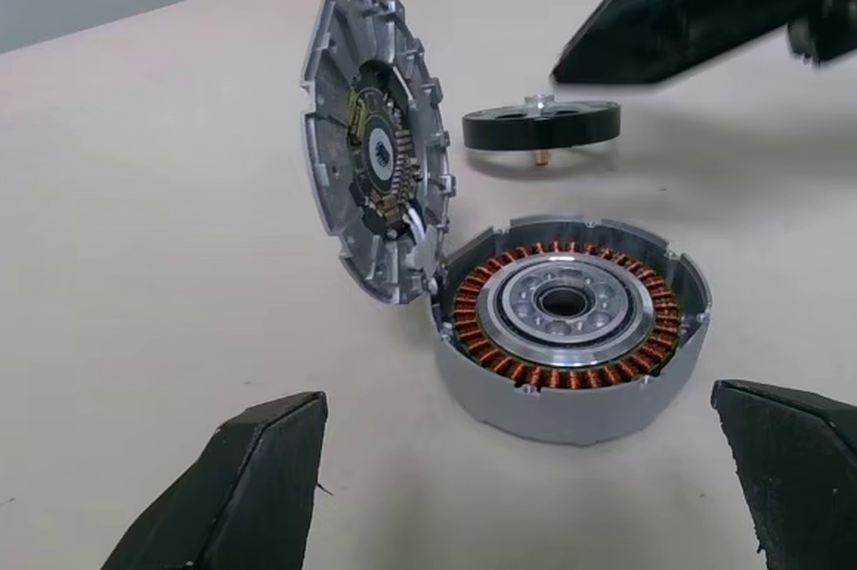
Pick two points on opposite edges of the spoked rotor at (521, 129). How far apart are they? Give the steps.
Physical span: about 7.2 cm
Edges: (463, 129), (619, 129)
Span in the image = 619 - 463 = 156 px
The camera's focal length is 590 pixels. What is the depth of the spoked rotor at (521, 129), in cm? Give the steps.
Distance from the camera = focal length * physical span / span in the image = 590 * 7.2 / 156 = 27.2 cm
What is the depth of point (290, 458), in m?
0.085
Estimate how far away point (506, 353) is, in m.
0.166
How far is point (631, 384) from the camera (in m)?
0.150
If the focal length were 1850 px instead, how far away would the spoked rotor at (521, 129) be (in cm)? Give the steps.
Distance from the camera = focal length * physical span / span in the image = 1850 * 7.2 / 156 = 85.4 cm
